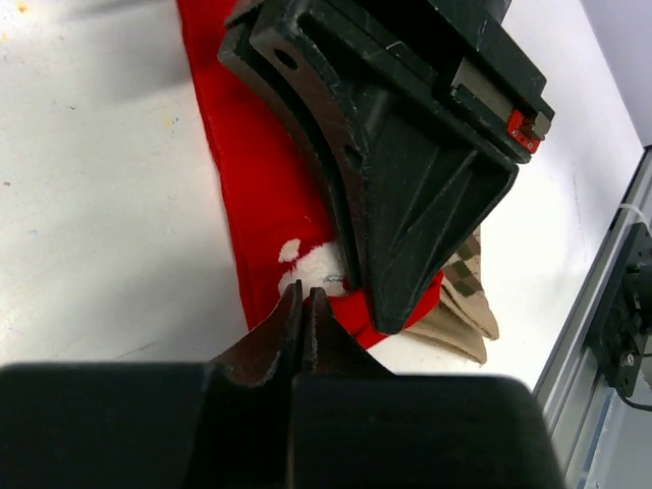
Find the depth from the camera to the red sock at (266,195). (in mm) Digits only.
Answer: 171
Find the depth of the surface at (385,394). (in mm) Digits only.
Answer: 32
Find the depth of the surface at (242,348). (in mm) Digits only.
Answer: 87
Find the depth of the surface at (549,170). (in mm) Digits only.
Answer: 352
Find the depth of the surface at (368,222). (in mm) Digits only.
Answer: 133
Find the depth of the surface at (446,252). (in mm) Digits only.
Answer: 152
